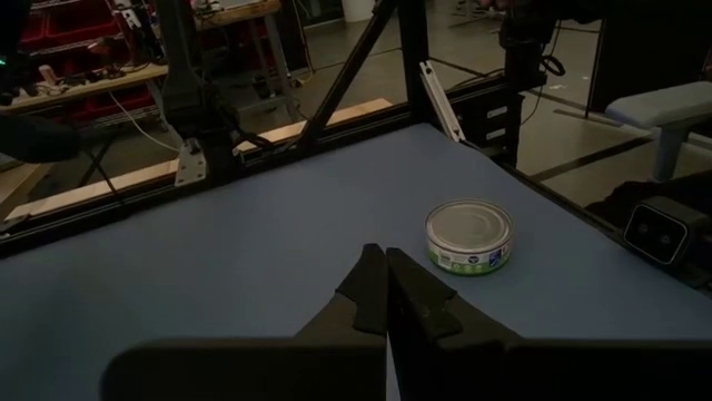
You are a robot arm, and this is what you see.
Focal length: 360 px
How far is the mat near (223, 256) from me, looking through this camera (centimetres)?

The camera is 43.8 centimetres from the mat near (223, 256).

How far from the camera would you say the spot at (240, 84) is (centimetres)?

Somewhere near 343.5 centimetres.

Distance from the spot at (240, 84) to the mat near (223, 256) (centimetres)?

I'd say 337.1 centimetres.

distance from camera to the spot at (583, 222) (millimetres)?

Close to 380 millimetres.

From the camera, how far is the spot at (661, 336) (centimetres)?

Estimated at 26.7 centimetres.

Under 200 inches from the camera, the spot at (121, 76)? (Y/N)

Y

